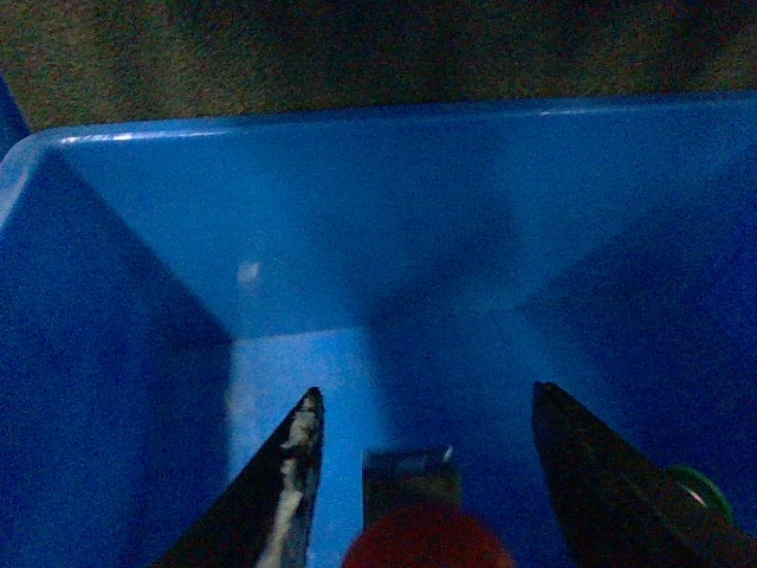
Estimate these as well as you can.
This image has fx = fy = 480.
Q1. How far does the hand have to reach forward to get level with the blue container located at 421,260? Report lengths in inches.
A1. The approach depth from the fingertips to the blue container located at 421,260 is about 8.6in.

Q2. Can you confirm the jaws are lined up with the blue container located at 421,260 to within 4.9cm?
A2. No.

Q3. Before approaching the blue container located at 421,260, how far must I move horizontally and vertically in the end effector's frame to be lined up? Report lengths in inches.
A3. The sideways and vertical offset from the gripper's axis to the blue container located at 421,260 is 0.6in right and 3.0in down.

